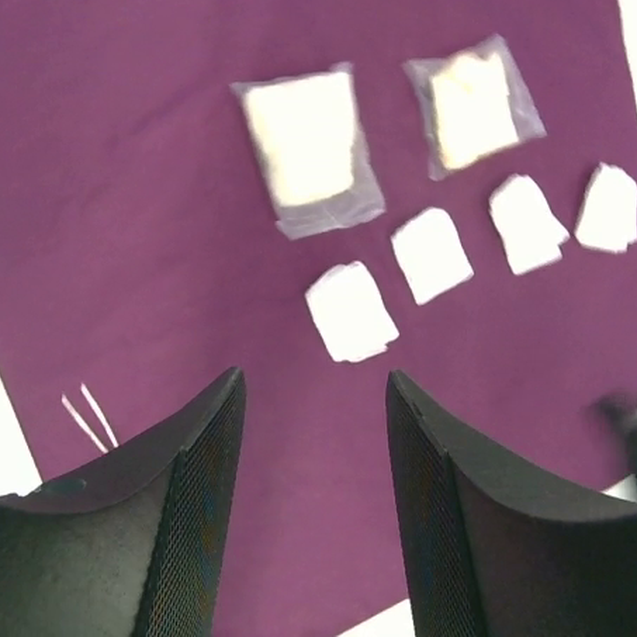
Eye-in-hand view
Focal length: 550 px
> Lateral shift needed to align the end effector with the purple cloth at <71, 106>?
174 millimetres to the left
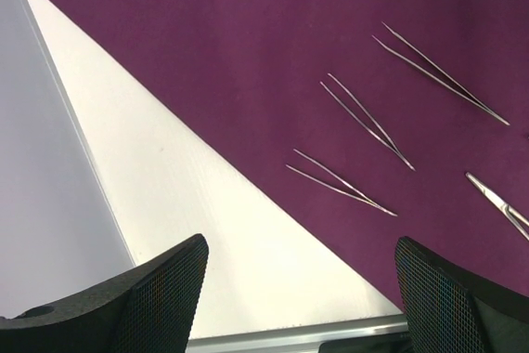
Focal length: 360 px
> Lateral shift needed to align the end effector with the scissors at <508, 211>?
165 millimetres to the right
